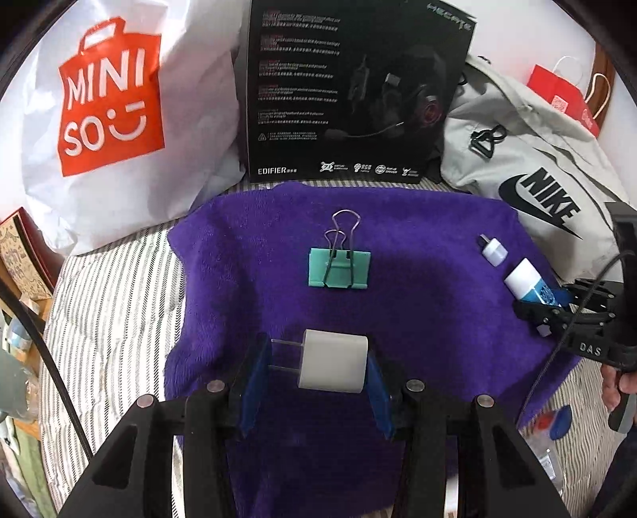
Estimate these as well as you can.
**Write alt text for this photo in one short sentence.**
A robot gripper holds a white plug above a purple cloth, with a green binder clip, bags and a black box nearby.

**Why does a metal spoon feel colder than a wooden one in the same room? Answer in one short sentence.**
Metal conducts heat away from your hand faster than wood does.

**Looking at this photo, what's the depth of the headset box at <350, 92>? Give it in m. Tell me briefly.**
It's 0.169 metres away.

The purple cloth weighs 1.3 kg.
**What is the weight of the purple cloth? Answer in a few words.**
1.3 kg

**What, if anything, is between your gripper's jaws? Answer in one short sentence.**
A white charger plug with two metal prongs is between the jaws.

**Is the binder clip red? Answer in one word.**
No

